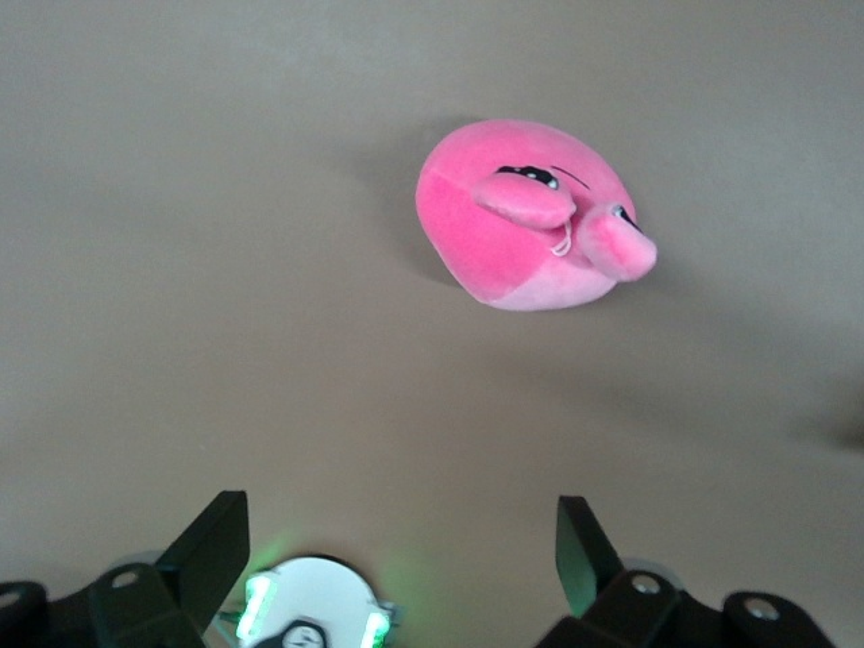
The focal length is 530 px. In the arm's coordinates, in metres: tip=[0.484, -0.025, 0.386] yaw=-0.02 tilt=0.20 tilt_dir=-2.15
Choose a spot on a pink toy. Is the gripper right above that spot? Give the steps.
Pink toy: pixel (529, 219)
Where the gripper would land: (464, 298)
Error right in the picture ≈ 0.049 m
Error up in the picture ≈ 0.085 m
Picture right, in the arm's axes = (cos(yaw), sin(yaw)) = (cos(-0.02), sin(-0.02)) = (1.000, -0.020)
Picture up, in the arm's axes = (-sin(yaw), cos(yaw)) = (0.020, 1.000)
Move = error right * picture right + error up * picture up = 0.049 * (1.000, -0.020) + 0.085 * (0.020, 1.000) = (0.051, 0.084) m
New position = tip + move = (0.484, -0.025) + (0.051, 0.084) = (0.535, 0.059) m
Distance to move = sqrt(0.051^2 + 0.084^2) = 0.098 m
Lined up (within 0.02 m)? 0.098 >= 0.02, so no
